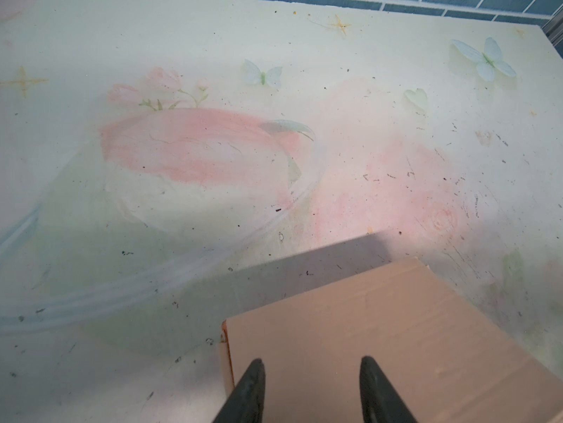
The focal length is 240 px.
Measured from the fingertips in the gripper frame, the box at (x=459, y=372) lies 8 centimeters right, 4 centimeters down and 2 centimeters forward.
